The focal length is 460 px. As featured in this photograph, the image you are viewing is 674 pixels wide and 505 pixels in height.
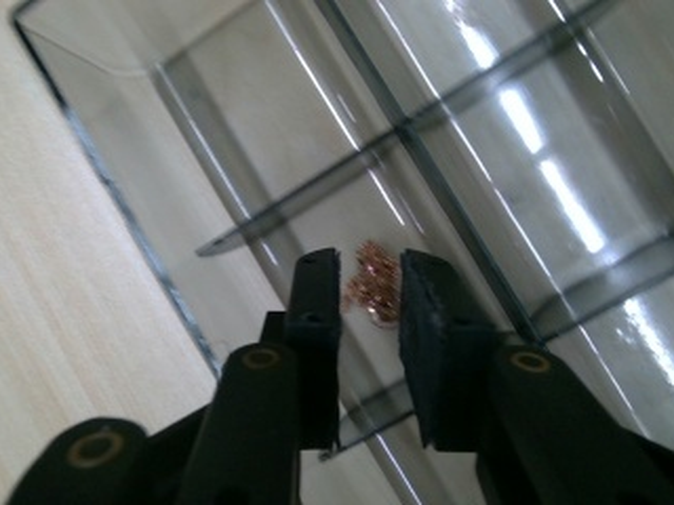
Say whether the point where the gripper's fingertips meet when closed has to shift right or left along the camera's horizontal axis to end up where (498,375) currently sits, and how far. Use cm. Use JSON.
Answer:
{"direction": "right", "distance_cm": 1.8}

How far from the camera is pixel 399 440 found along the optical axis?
0.446 ft

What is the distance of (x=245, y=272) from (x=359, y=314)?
37 millimetres

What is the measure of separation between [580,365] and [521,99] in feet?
0.245

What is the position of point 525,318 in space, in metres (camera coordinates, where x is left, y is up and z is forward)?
(-0.051, -0.018, 0.126)

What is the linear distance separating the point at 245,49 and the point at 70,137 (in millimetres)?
64

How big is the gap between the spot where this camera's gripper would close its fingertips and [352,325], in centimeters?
2.7

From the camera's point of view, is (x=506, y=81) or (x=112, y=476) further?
(x=506, y=81)

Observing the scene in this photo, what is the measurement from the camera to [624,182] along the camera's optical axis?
12.3 centimetres

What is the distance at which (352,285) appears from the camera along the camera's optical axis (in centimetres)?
13.4

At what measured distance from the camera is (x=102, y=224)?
14.5cm

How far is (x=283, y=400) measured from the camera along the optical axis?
60 mm

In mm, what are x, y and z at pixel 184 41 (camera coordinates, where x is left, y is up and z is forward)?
(47, 65, 138)

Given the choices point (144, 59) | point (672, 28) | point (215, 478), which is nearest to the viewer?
point (215, 478)

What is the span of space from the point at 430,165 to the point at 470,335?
69mm

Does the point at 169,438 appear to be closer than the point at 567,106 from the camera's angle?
Yes

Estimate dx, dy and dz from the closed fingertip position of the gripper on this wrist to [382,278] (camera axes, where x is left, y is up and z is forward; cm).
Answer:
(-0.7, -0.1, 1.9)

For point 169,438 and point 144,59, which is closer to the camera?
point 169,438

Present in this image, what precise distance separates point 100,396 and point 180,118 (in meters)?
0.094

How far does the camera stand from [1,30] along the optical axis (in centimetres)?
14.6

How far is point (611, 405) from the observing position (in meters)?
0.127

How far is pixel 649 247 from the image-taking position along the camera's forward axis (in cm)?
12.4

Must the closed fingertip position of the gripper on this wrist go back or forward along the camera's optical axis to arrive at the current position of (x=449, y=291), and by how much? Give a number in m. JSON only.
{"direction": "back", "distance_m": 0.029}

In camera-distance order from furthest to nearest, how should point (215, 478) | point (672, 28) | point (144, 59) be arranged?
1. point (144, 59)
2. point (672, 28)
3. point (215, 478)

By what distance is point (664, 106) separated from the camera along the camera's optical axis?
0.397 ft

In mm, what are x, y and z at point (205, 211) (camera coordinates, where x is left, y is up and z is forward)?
(41, 13, 140)

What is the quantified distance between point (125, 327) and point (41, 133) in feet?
0.227
